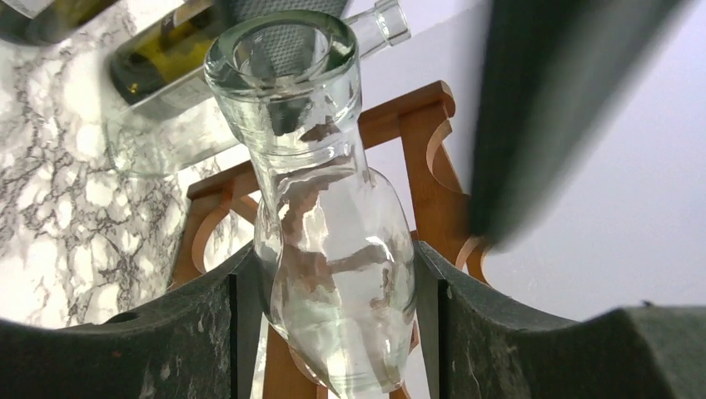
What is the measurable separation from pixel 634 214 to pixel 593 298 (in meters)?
0.118

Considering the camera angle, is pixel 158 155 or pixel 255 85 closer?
pixel 255 85

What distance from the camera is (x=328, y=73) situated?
0.281ft

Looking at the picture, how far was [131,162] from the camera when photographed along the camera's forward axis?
0.312 m

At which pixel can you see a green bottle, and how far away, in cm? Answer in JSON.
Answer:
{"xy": [166, 58], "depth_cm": 30.7}

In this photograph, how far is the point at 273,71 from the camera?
8.8 cm

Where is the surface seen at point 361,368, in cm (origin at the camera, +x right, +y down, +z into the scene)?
(0.2, 5.9, 12.6)

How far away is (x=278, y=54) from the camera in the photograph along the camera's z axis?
0.088 m

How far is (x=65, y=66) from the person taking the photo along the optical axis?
0.286 metres

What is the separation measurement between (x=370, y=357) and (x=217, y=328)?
58 mm

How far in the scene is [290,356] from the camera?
0.715ft

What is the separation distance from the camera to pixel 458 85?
59.5 cm

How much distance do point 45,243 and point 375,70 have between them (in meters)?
0.567

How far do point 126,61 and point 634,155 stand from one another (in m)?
0.585

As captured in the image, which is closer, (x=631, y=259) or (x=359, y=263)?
(x=359, y=263)

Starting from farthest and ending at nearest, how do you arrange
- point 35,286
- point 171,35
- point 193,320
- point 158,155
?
1. point 158,155
2. point 171,35
3. point 35,286
4. point 193,320

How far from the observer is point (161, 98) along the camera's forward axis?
301 millimetres

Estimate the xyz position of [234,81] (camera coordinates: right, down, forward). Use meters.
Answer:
(-0.028, -0.028, 0.083)

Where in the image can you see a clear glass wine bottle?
[333, 217]
